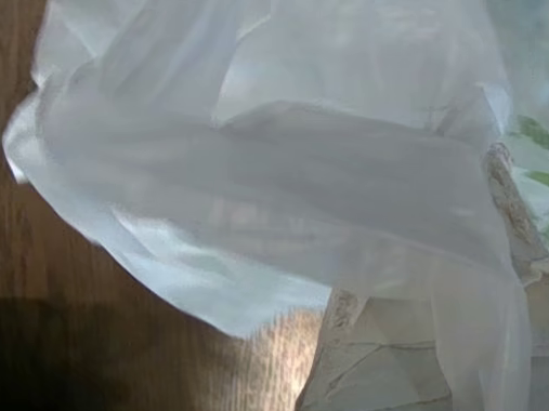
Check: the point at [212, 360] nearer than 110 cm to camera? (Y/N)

Y

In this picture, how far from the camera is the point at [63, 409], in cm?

69.6 cm

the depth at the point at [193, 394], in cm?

69.3 cm

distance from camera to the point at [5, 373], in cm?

68.0 cm

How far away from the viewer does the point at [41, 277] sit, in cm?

64.9 cm

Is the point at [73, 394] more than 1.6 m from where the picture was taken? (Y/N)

N

